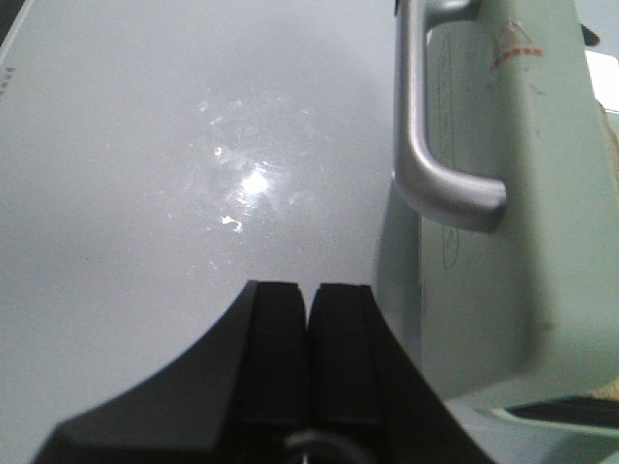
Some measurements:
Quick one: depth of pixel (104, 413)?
Approx. 6.7 centimeters.

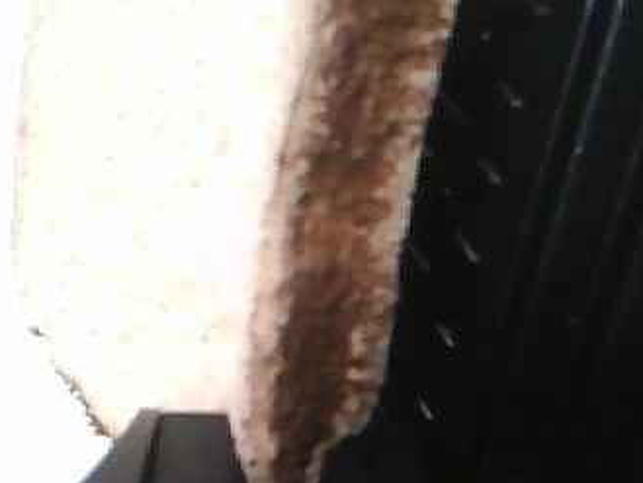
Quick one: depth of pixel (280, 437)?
Approx. 10.7 centimeters.

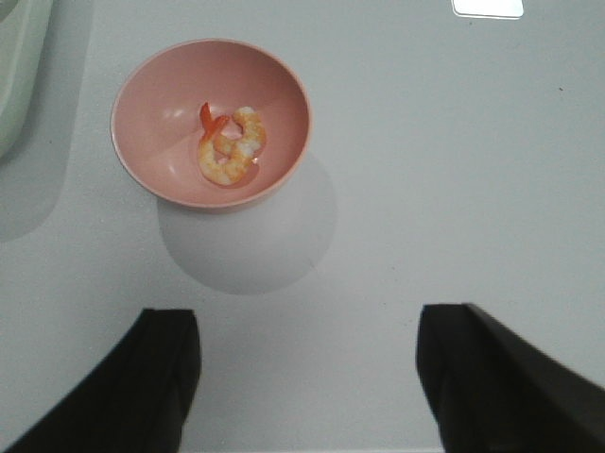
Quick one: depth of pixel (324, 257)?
Approx. 34.9 centimeters.

